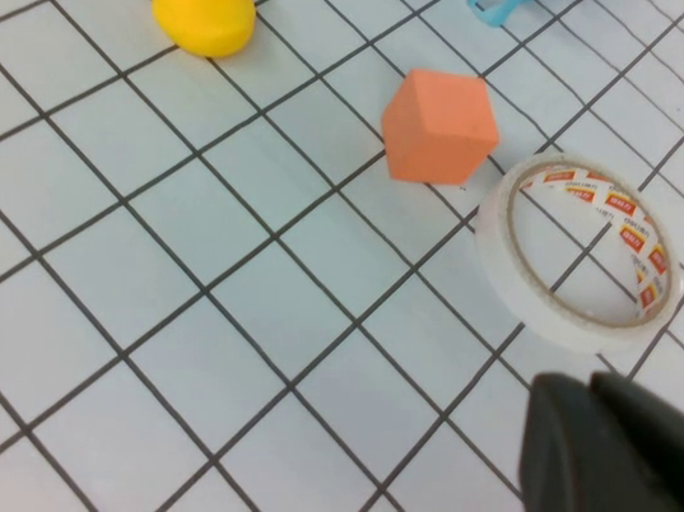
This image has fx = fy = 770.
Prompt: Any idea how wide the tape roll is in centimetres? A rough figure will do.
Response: 9 centimeters

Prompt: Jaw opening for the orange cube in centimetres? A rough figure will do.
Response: 5 centimeters

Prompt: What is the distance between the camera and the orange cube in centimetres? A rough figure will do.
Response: 33 centimeters

